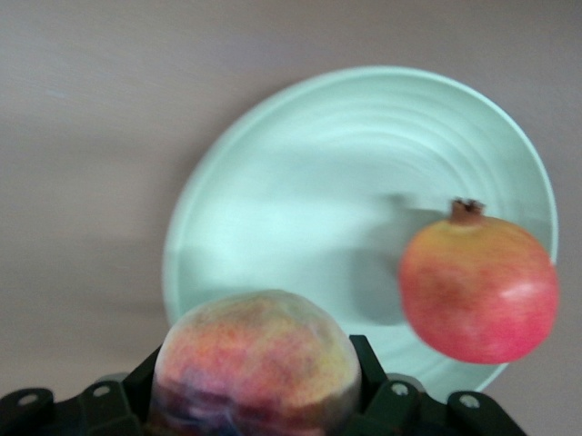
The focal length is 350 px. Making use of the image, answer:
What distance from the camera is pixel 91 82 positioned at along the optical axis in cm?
17.9

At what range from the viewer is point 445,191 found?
0.710 ft

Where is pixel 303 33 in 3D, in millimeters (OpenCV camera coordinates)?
(5, -100, 187)

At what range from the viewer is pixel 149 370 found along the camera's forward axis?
0.401ft

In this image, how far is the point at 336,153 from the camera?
0.659 ft

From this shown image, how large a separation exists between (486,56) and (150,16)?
18.7cm

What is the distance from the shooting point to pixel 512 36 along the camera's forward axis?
203mm

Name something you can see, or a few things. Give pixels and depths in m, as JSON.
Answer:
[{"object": "red-yellow fruit", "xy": [478, 282], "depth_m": 0.163}, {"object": "pale green plate", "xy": [317, 163], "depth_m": 0.200}]

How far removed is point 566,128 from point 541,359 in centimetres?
17.0

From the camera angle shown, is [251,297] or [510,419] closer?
[510,419]

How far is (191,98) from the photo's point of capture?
18.8 cm

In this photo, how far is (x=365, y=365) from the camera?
0.125 metres

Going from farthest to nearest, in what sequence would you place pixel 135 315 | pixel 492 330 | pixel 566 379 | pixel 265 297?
pixel 566 379 > pixel 135 315 > pixel 492 330 > pixel 265 297

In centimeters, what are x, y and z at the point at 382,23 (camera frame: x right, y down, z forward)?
(4.9, -10.8, 19.1)

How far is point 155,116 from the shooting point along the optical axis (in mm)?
188

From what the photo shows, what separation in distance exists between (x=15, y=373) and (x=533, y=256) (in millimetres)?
296

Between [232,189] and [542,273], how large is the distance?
0.515 ft

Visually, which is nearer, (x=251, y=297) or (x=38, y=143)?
(x=251, y=297)
